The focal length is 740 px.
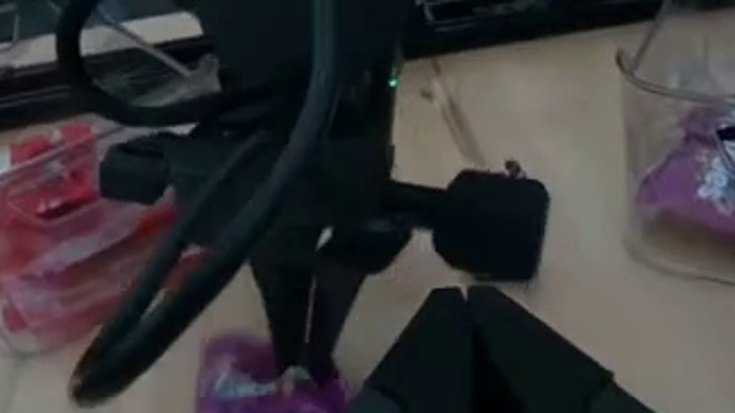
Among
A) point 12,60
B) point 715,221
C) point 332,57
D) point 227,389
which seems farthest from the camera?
point 12,60

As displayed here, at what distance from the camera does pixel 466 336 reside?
0.285 ft

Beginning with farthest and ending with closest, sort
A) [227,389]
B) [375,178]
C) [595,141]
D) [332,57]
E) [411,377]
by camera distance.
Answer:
[595,141] > [227,389] > [375,178] > [332,57] > [411,377]

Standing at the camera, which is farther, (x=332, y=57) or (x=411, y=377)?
(x=332, y=57)

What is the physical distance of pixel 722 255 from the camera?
350 millimetres

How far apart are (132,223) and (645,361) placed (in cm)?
25.8

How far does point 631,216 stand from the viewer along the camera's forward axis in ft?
1.239

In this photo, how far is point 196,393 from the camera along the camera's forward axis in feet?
1.117

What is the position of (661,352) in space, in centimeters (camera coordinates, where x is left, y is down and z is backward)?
(-13.1, 6.5, -32.3)

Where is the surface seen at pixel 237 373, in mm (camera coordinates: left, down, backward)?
(57, 74, -327)

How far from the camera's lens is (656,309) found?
1.129 ft

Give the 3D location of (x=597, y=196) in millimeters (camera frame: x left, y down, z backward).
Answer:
(-132, -6, -416)

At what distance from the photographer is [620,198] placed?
41.2cm

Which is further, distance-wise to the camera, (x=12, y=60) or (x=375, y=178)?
(x=12, y=60)

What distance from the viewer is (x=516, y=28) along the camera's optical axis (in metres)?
0.579

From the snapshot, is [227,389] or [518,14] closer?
[227,389]

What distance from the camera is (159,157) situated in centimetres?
29.4

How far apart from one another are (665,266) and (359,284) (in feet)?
0.552

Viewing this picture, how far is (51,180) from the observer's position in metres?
0.355

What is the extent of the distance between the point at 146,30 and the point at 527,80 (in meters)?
0.364

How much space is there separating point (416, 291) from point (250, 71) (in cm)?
19.2

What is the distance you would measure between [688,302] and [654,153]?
0.073 meters

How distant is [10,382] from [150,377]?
7.3cm
